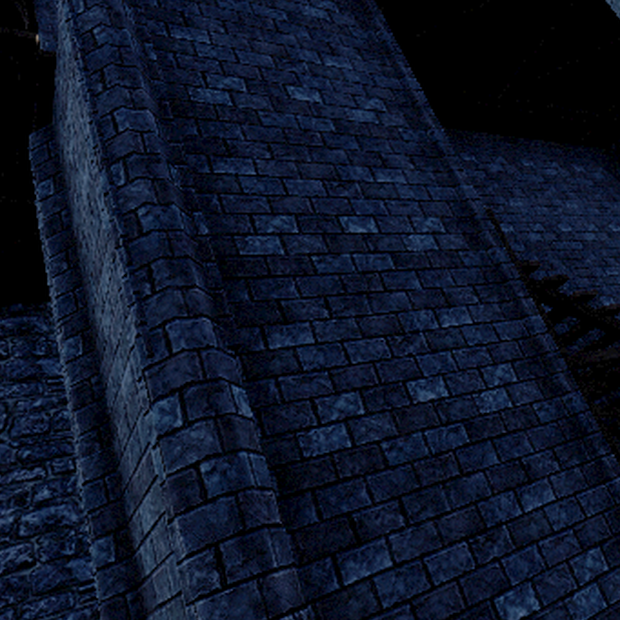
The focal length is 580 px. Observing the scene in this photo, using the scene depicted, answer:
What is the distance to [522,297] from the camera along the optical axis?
510 cm

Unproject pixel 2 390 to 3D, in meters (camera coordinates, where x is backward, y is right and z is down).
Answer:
(-10.18, -5.00, 1.32)

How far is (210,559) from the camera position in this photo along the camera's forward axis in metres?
2.62

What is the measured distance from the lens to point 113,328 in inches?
148

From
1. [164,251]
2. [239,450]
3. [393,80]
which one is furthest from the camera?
[393,80]

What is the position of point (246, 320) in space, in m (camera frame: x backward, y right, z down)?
(-3.91, -0.40, 0.07)

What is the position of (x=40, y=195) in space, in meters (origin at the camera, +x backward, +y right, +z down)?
(-5.13, -2.21, -0.95)

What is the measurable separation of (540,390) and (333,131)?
2.92m

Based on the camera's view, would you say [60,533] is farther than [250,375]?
Yes

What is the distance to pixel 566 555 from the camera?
388cm

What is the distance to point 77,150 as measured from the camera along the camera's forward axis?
435 centimetres

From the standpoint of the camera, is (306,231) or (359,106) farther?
(359,106)

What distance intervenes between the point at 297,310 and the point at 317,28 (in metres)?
3.56

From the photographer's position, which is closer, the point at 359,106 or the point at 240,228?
the point at 240,228

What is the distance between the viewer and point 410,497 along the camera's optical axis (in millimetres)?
3673

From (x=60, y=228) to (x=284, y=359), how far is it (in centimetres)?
233

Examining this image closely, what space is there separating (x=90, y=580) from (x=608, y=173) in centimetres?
1203

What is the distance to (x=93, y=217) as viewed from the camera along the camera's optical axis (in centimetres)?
402

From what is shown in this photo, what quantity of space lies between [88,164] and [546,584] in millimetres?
4122

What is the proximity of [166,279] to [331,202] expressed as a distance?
2.02m

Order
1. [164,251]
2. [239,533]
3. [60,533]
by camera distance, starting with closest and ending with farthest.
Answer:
[239,533]
[164,251]
[60,533]

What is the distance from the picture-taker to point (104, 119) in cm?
374

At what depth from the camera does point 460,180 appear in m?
5.66
